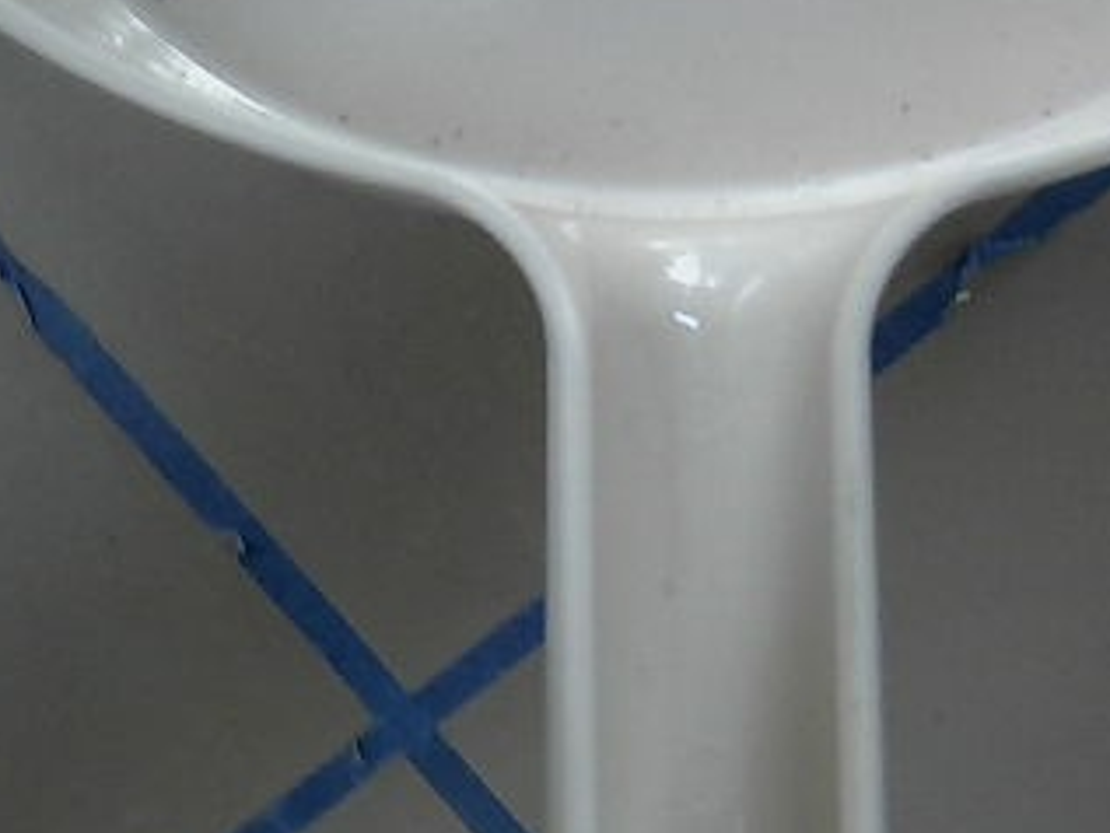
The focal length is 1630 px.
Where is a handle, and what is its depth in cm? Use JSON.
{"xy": [719, 831], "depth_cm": 15.2}
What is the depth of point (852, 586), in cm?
14.8
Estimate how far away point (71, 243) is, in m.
0.360
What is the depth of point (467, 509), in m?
0.373
